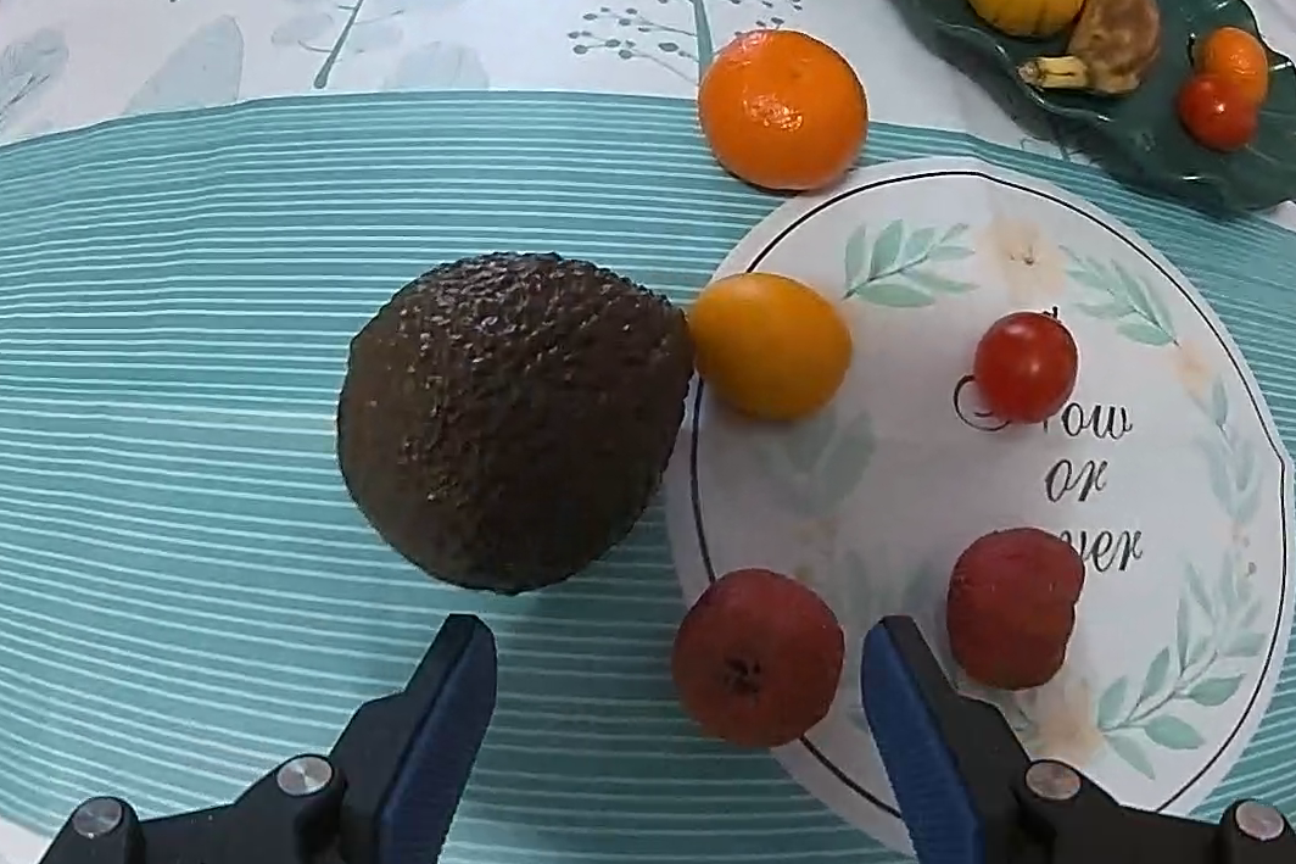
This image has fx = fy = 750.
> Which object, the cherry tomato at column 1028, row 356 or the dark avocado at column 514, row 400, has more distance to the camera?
The cherry tomato, I'd say.
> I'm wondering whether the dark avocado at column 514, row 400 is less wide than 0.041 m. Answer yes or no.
no
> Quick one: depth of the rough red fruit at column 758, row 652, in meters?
It's about 0.129 m away.
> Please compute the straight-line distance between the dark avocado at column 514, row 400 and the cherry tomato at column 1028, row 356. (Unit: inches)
I get 4.9 in.
